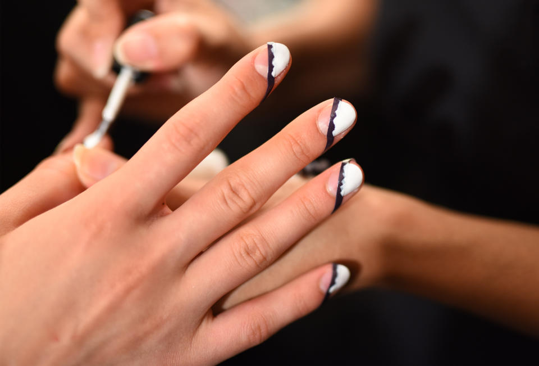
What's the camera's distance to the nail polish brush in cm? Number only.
22.1
